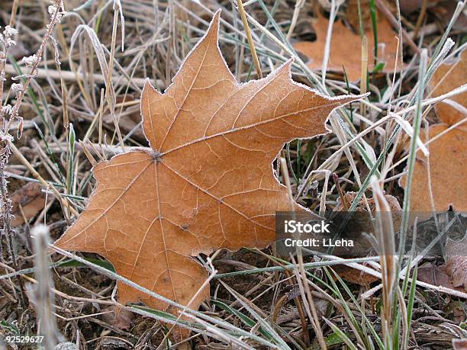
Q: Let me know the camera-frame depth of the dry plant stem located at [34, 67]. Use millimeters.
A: 293 millimeters.
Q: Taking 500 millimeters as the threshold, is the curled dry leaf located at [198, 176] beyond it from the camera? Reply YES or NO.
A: NO.
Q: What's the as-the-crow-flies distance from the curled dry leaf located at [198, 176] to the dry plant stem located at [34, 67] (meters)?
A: 0.072 meters.
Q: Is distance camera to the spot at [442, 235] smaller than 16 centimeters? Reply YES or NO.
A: NO.
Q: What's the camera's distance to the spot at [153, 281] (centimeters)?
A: 29.7 centimeters.
